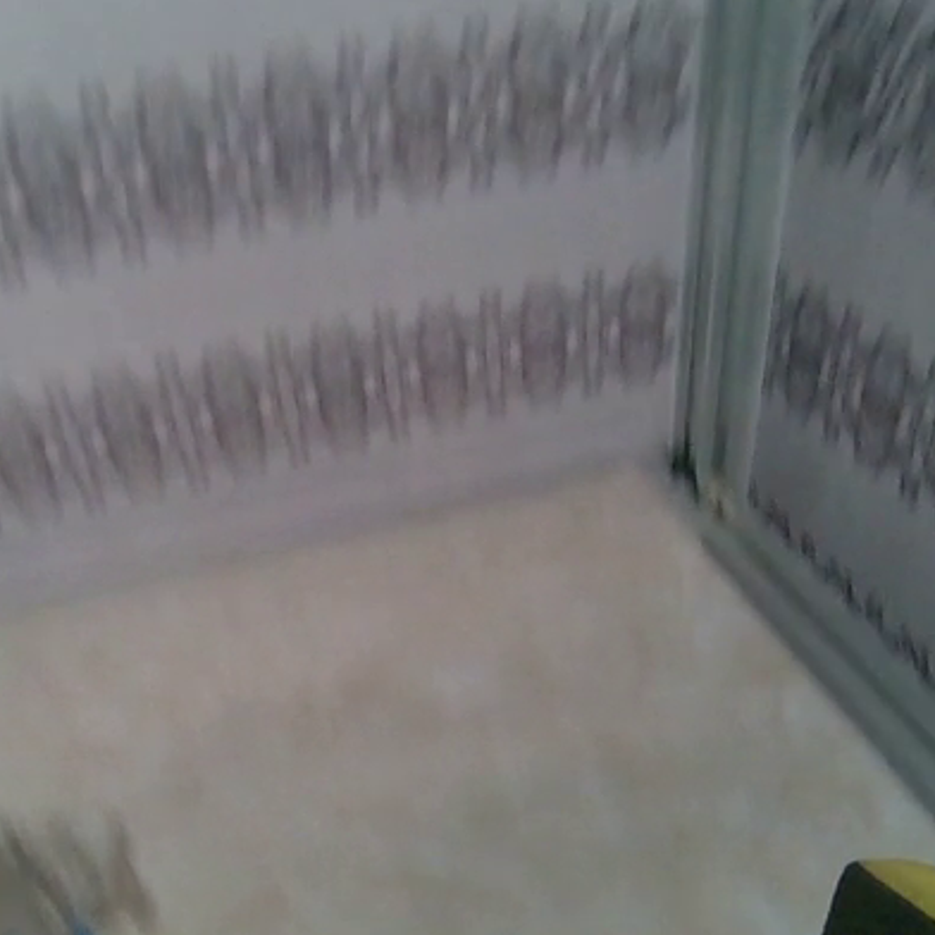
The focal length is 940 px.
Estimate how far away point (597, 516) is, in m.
0.522
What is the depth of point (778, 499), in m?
0.545
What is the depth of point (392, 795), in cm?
38.6
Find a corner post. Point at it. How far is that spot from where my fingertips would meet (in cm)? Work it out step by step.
Where the fingertips would meet: pixel (376, 910), depth: about 9.3 cm
Corner post: pixel (728, 239), depth: about 50.8 cm
Ahead = object depth - fingertip depth = 50.8 - 9.3 = 41.5 cm
Right of the fingertips: about 19.5 cm
Down from the fingertips: about -20.8 cm
Distance = sqrt(ahead^2 + right^2 + down^2) = sqrt(41.5^2 + 19.5^2 + (-20.8)^2) = 50.4 cm
